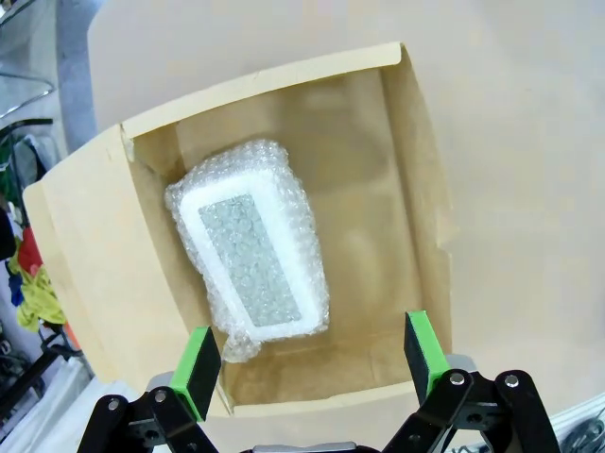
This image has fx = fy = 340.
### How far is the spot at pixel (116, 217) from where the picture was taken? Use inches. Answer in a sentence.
In this image, the depth of the spot at pixel (116, 217) is roughly 8.6 in.

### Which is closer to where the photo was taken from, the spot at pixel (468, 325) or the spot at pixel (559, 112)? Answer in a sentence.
Of the spot at pixel (468, 325) and the spot at pixel (559, 112), the lower depth value goes to the spot at pixel (559, 112).

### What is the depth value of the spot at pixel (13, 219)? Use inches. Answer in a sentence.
The distance between the lens and the spot at pixel (13, 219) is 43.1 in.

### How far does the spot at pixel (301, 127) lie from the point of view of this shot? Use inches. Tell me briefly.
The depth of the spot at pixel (301, 127) is 10.6 in.

